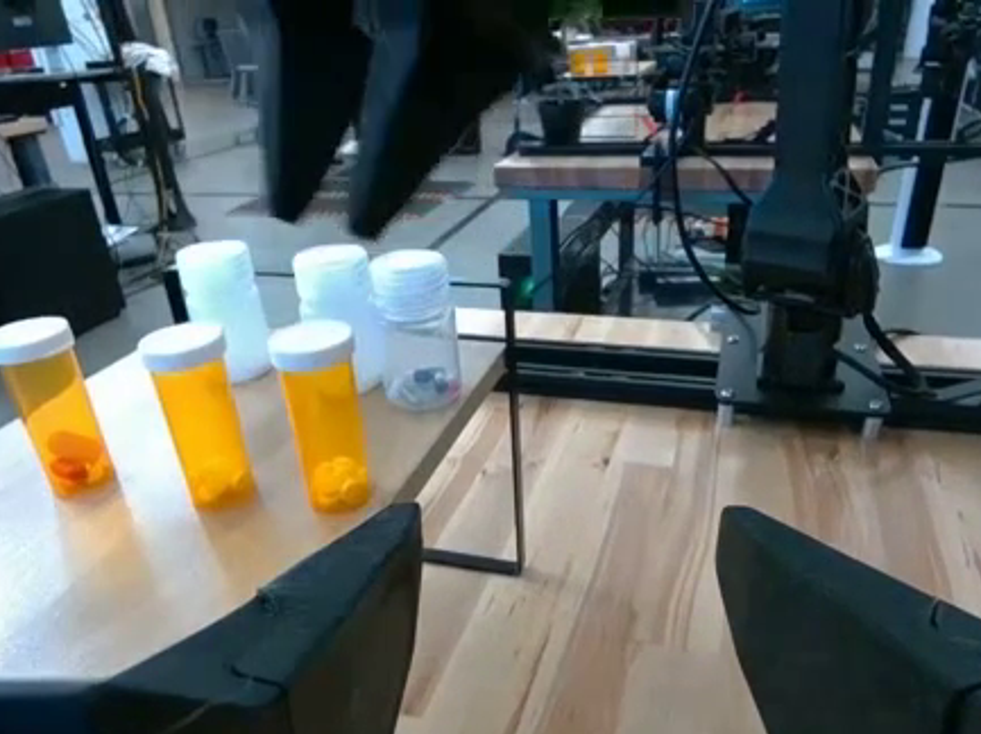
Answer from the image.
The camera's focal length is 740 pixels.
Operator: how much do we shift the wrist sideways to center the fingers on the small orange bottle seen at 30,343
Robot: 0.173 m left
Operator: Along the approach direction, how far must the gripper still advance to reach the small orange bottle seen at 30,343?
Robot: 0.139 m
